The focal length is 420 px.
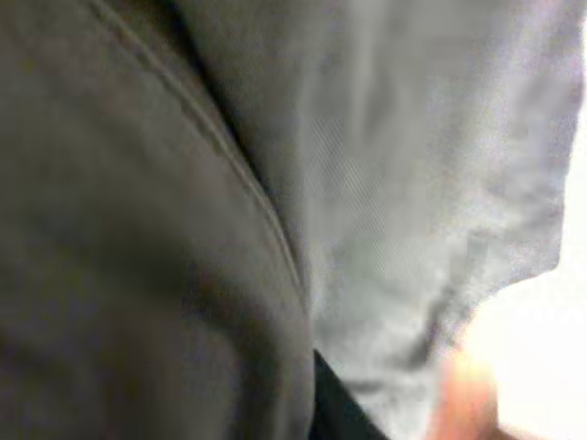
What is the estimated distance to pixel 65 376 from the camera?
0.07m

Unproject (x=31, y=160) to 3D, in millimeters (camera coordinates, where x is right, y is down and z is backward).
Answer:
(-47, -11, -70)

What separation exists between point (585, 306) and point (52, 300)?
1.922 feet

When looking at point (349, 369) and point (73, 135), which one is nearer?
point (73, 135)

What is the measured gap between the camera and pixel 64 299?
0.238ft

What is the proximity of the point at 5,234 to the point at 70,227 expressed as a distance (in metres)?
0.01

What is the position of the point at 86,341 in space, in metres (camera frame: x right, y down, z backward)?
(-0.038, 0.022, -0.073)

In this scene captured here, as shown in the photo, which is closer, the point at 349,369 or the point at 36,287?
the point at 36,287

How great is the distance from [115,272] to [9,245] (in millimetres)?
19

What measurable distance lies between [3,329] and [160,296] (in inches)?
1.08

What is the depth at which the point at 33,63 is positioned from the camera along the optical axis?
0.230ft

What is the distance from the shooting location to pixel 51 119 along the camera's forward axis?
0.07 m

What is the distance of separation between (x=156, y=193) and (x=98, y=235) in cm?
1.4

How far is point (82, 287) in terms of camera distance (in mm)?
75

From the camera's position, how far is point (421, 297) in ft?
0.68

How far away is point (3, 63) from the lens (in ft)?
0.22

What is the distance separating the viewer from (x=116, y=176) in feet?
0.26

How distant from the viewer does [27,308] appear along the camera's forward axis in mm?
69

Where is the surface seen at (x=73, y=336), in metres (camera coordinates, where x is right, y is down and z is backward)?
(-0.040, 0.021, -0.072)

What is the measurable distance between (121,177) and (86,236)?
0.01 metres
